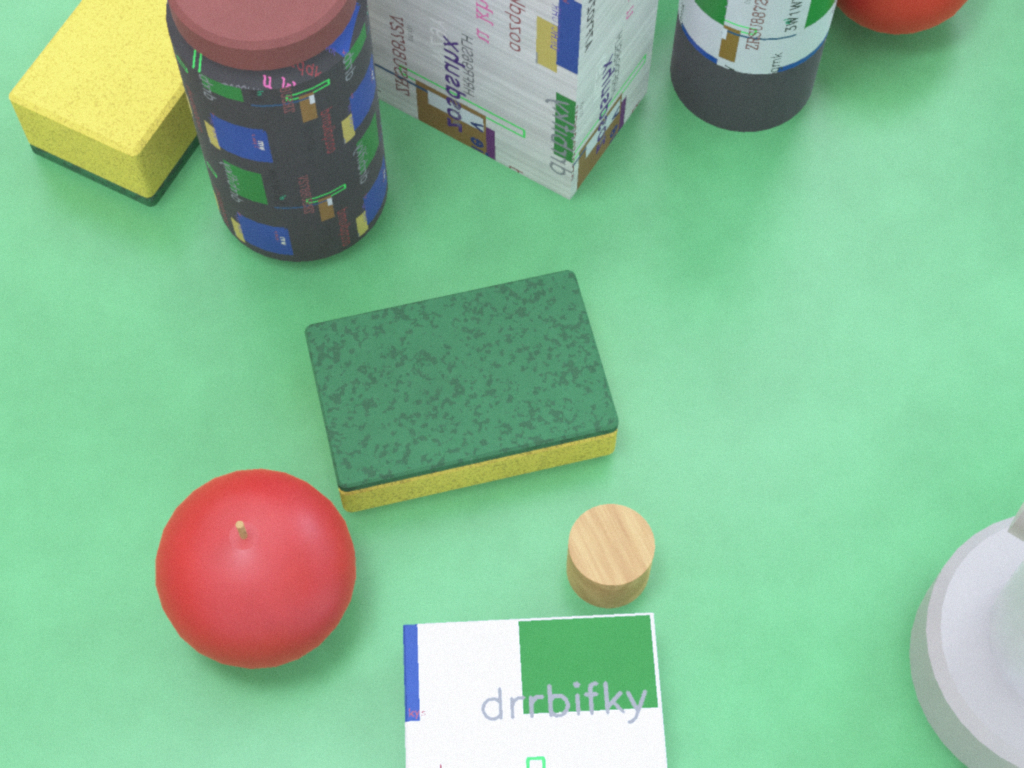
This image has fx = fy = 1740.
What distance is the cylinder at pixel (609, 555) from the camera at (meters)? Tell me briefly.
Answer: The depth at the cylinder at pixel (609, 555) is 0.602 m.
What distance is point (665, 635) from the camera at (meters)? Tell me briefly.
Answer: The range from the camera to point (665, 635) is 0.616 m.
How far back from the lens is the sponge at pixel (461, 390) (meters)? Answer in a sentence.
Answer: Looking through the camera, the sponge at pixel (461, 390) is about 0.628 m away.
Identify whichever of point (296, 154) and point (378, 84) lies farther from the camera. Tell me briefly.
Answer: For point (296, 154) versus point (378, 84), the deeper object is point (378, 84).
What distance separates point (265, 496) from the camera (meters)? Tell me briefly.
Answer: Point (265, 496) appears at a camera distance of 0.574 m.
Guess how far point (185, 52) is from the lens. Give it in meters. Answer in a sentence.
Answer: From the viewpoint of this photo, point (185, 52) is 0.577 m away.
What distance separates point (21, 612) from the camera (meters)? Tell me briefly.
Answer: The camera is separated from point (21, 612) by 0.619 m.
